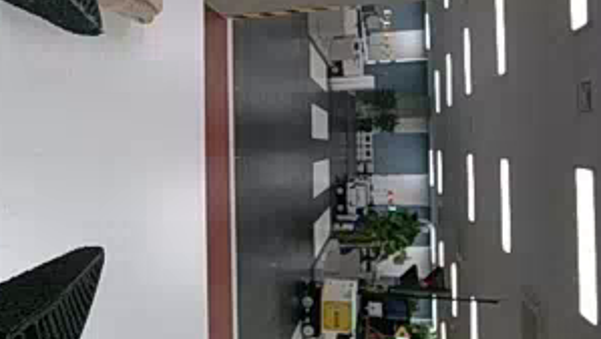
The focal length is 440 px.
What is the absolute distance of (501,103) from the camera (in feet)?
20.440

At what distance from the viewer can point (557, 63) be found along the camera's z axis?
165.53 inches

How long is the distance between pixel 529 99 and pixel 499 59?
47.84 inches

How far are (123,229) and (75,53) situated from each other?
0.190m

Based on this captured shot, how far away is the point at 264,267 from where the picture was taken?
414.6cm

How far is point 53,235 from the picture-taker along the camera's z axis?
14.36 inches

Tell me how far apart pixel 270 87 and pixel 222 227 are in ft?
5.876

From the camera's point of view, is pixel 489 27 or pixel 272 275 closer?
pixel 272 275

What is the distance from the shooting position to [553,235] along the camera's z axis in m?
4.534

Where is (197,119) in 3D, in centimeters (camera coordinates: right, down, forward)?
(-15.3, -7.5, 63.8)

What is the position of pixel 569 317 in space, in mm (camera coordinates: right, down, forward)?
(2427, 1337, 4179)

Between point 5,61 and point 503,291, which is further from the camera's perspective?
point 503,291

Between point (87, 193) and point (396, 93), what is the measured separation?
37.030 feet

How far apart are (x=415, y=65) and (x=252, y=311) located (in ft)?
28.908

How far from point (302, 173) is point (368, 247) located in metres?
3.350

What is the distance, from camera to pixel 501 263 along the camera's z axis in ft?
21.375

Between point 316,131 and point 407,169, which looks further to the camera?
point 407,169

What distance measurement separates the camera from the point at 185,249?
0.605 metres

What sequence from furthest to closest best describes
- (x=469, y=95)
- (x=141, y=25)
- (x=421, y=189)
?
(x=421, y=189), (x=469, y=95), (x=141, y=25)

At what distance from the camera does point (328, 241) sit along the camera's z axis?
8257 mm

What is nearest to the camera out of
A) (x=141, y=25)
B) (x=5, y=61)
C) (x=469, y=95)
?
(x=5, y=61)

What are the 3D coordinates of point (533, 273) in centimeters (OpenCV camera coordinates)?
(263.0, 117.4, 517.8)

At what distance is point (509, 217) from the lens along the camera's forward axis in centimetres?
603.5
